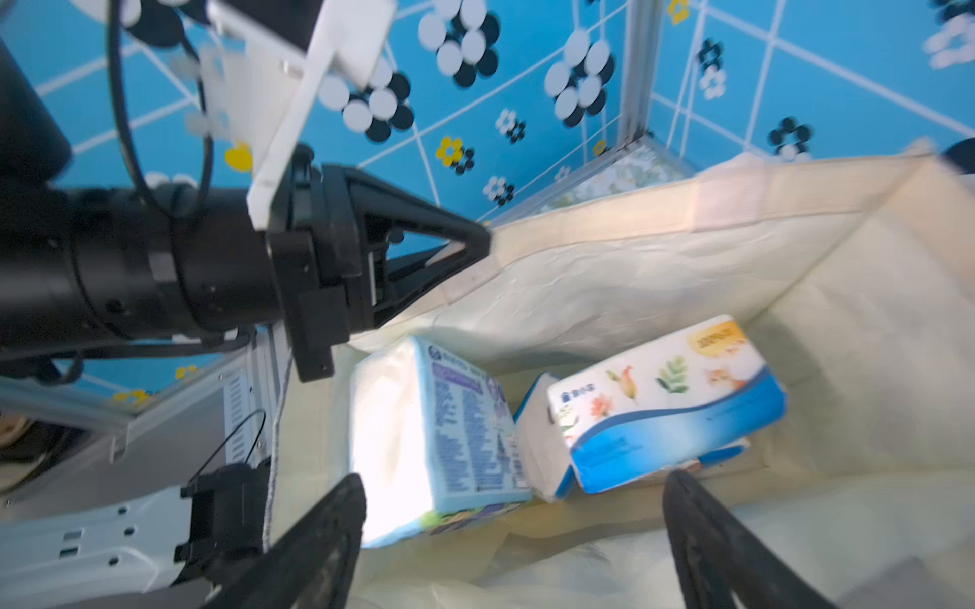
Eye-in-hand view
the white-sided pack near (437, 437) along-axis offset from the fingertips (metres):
0.08
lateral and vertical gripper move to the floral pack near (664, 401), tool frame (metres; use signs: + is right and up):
[0.10, -0.06]
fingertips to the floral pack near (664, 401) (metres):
0.15
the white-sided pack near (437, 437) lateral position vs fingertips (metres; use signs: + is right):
-0.04
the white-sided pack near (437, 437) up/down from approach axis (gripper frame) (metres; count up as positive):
-0.07
